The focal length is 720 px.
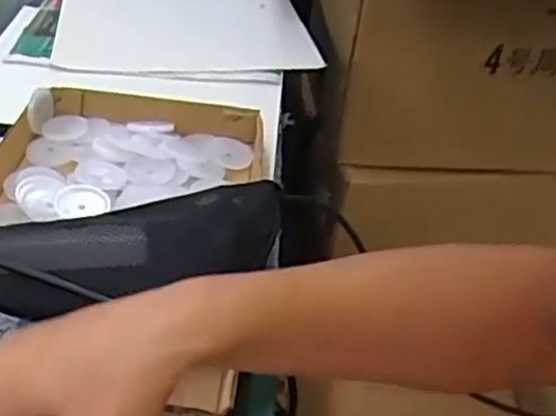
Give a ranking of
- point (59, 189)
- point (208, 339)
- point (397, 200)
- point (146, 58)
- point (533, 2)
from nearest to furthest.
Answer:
1. point (208, 339)
2. point (59, 189)
3. point (533, 2)
4. point (397, 200)
5. point (146, 58)

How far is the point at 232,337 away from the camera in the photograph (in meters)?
0.371

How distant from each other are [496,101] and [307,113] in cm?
33.2

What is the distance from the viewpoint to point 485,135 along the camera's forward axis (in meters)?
1.224

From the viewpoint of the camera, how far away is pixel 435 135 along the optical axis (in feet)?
3.994

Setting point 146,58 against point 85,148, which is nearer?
point 85,148

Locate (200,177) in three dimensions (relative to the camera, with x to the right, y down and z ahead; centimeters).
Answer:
(-7.8, -3.0, 71.7)

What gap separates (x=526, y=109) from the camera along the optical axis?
1201mm

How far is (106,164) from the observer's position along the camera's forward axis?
0.712m

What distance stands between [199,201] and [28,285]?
163mm

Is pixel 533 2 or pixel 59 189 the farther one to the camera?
pixel 533 2

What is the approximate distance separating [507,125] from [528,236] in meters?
0.222

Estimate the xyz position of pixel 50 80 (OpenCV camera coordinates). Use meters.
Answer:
(-0.286, -0.161, 0.878)

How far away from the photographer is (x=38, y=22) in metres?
0.971

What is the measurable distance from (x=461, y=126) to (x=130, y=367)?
0.963 metres

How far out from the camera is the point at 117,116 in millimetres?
794

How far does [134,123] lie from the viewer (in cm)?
76.1

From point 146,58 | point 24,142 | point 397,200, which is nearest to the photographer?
point 24,142

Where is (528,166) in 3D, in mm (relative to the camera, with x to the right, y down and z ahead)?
(404, -69, 1253)

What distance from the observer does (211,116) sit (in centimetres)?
79.3

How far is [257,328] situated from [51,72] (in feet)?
2.043

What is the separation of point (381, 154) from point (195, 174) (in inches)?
21.88

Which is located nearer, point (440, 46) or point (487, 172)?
point (440, 46)
